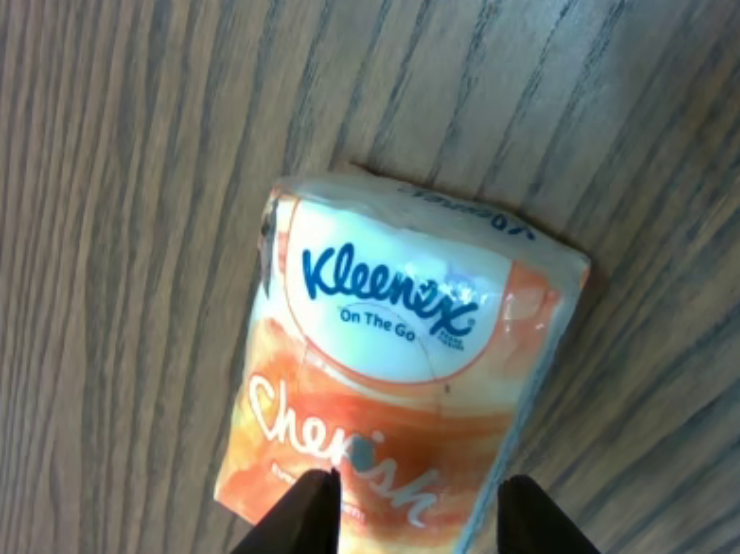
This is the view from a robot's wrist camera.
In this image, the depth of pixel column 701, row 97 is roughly 0.091 m.
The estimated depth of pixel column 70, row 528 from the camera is 0.215 m.
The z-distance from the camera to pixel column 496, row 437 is 0.097 m.
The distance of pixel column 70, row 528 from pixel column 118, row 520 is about 0.026 m.
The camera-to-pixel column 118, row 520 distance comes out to 0.201 m.
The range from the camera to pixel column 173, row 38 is 0.131 m.
